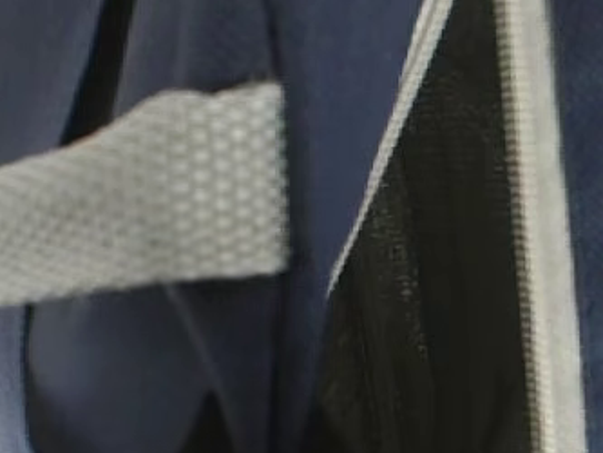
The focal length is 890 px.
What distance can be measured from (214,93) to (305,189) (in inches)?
0.60

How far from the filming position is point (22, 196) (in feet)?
0.35

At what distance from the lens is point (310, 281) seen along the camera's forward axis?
103 millimetres

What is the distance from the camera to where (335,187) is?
10.5cm

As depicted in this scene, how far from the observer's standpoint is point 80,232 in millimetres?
104

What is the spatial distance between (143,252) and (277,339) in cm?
1.9

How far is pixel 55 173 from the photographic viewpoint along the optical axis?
105 mm

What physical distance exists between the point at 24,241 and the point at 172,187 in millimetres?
21

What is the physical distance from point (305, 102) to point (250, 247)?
0.058 feet

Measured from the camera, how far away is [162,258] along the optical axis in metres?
0.10

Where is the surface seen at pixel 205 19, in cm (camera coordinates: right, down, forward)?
(-1.1, -2.4, 10.4)

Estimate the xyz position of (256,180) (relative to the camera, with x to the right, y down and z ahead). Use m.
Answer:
(-0.005, -0.005, 0.100)

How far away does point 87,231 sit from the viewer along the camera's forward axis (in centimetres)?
10.4

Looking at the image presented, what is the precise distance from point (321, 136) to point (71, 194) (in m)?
0.03

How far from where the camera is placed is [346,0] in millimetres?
106

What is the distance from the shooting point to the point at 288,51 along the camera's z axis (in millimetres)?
102

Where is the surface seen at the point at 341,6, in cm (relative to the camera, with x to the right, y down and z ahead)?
(0.5, -2.6, 10.5)
